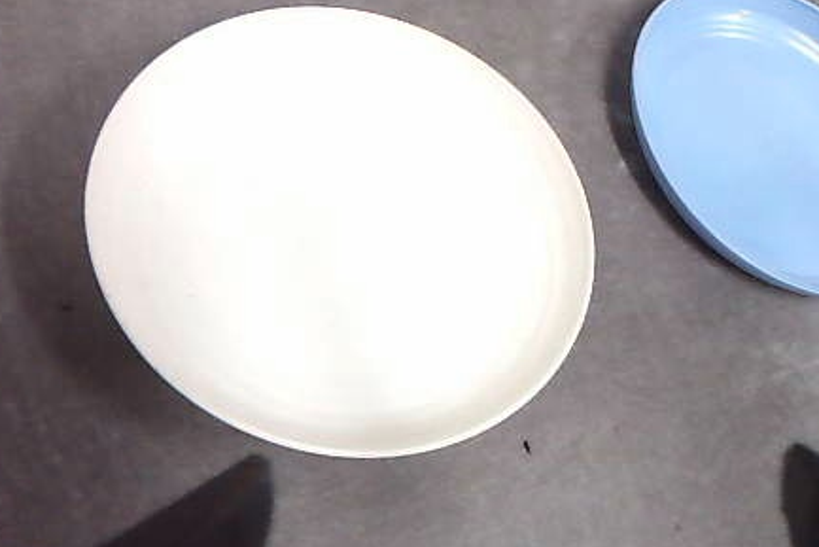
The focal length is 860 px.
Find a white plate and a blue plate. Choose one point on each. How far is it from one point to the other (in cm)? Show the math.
White plate: pixel (341, 231), depth ≈ 37.0 cm
Blue plate: pixel (793, 133), depth ≈ 50.3 cm
Gap across the image ≈ 24.4 cm
Depth gap = 50.3 − 37.0 = 13.3 cm
Total distance = √(gap across the image² + depth gap²) = √(24.4² + 13.3²) = 27.8 cm
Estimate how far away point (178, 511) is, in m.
0.102
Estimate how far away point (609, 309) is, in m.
0.407
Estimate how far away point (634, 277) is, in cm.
42.0
